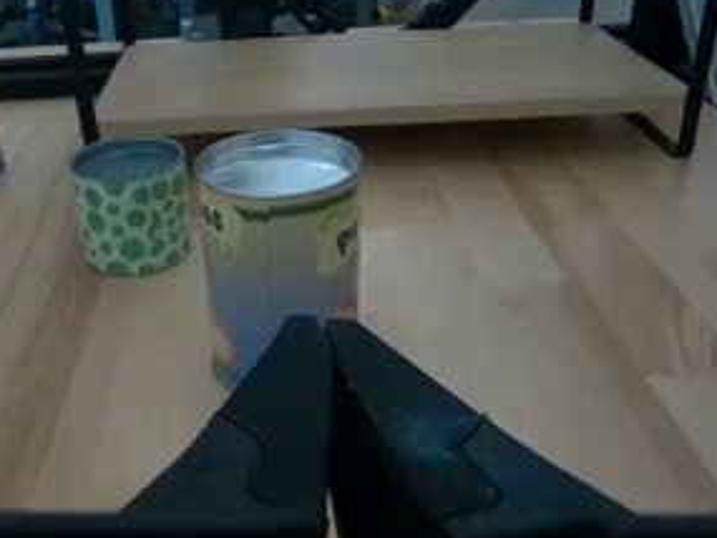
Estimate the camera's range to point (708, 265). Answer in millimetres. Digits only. 462
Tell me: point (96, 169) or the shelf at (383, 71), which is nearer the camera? point (96, 169)
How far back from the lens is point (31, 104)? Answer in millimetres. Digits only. 706
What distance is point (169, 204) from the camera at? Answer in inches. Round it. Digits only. 17
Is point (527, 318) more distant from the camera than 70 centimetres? No
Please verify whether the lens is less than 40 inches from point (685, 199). Yes
